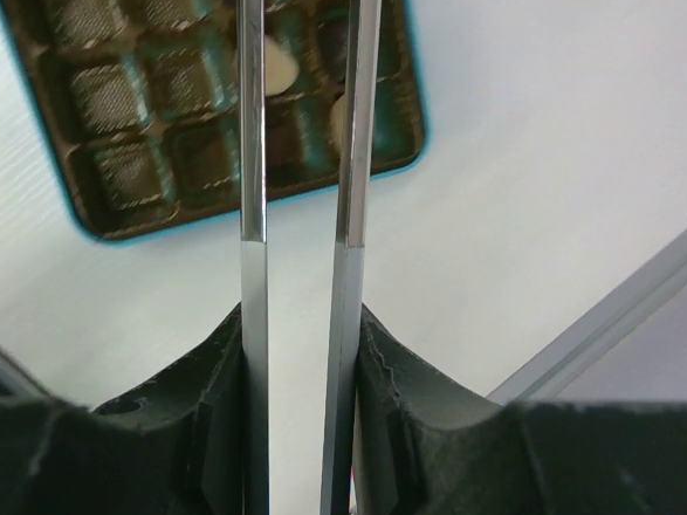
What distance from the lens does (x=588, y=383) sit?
45.4 centimetres

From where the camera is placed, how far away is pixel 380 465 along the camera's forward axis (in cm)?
7.0

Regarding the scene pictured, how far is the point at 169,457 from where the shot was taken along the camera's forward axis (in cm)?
4.7

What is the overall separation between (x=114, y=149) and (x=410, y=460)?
0.788ft

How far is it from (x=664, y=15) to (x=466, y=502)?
0.420m

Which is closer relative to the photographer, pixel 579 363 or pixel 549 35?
pixel 549 35

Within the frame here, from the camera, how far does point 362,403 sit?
0.093 m

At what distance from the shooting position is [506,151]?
13.63 inches

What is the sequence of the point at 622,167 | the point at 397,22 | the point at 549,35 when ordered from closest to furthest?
the point at 397,22
the point at 549,35
the point at 622,167

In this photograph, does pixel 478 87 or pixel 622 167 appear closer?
pixel 478 87

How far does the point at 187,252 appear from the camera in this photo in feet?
0.972

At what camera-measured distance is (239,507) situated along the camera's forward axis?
0.093 m

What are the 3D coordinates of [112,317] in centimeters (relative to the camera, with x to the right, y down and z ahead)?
(-13.7, 3.6, 29.2)

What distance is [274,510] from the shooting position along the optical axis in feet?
1.177

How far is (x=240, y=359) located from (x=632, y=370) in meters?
0.445

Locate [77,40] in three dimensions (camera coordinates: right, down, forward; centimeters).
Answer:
(-12.2, -9.9, 22.1)

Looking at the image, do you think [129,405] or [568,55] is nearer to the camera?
[129,405]

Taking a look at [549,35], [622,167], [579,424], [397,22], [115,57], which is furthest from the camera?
[622,167]

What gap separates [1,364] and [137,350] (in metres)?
0.076

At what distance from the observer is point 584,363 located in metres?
0.446

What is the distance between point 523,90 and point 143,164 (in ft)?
0.804

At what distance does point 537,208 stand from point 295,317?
18.6cm

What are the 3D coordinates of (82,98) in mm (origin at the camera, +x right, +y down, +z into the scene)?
(-123, -74, 227)
